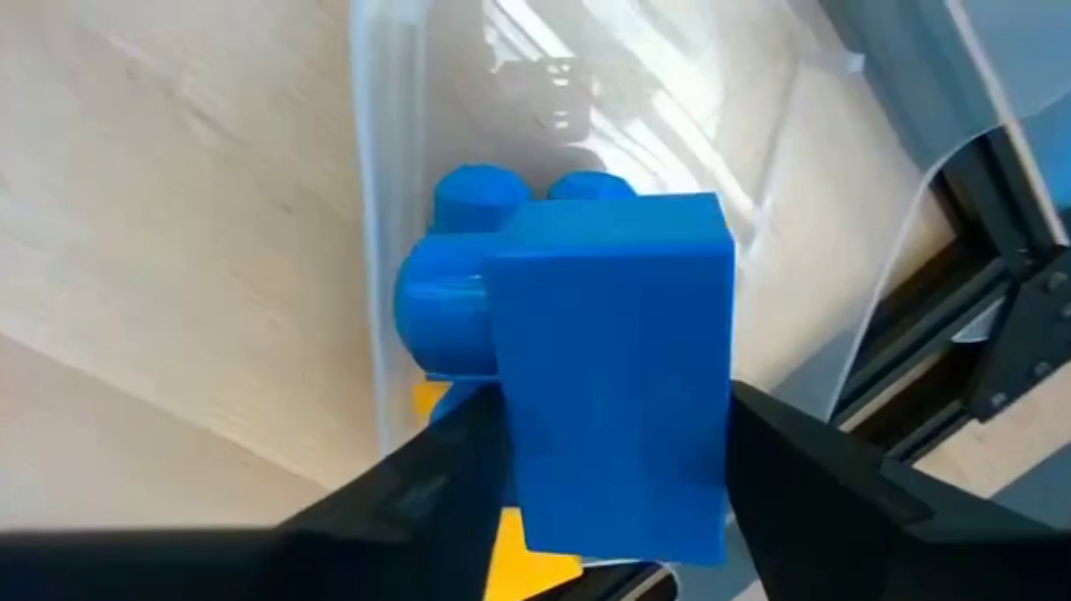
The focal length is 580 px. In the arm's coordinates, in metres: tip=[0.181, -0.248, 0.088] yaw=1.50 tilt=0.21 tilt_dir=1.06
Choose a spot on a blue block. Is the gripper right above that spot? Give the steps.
Blue block: at (607, 373)
Spot straight below the gripper: (607, 420)
Error right in the image ~ -0.003 m
Error up in the image ~ 0.017 m
Image right, in the arm's axes = (cos(yaw), sin(yaw)) = (cos(1.50), sin(1.50)) = (0.071, 0.997)
Image up, in the arm's axes = (-sin(yaw), cos(yaw)) = (-0.997, 0.071)
Move = error right * image right + error up * image up = -0.003 * (0.071, 0.997) + 0.017 * (-0.997, 0.071) = (-0.017, -0.002) m
Goal = tip + move = (0.181, -0.248) + (-0.017, -0.002) = (0.164, -0.250) m
Distance to move = sqrt((-0.017)**2 + (-0.002)**2) = 0.017 m
Lined up (within 0.02 m)? 0.017 < 0.02, so yes
